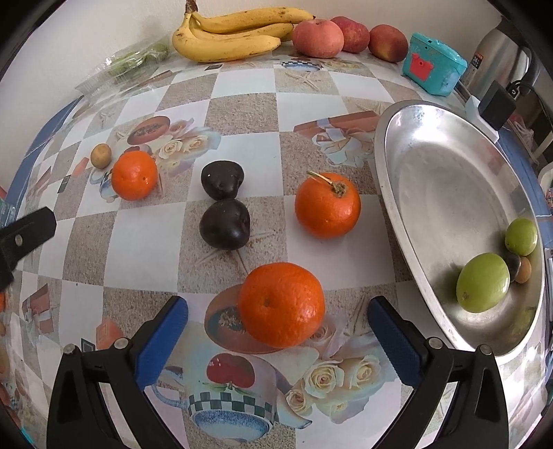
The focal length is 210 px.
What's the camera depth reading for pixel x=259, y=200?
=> Approximately 0.138m.
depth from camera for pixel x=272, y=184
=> Approximately 0.142m.
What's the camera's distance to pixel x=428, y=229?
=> Approximately 0.126m.
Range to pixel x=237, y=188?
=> Approximately 0.129m.
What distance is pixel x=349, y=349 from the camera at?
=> Approximately 0.098m.
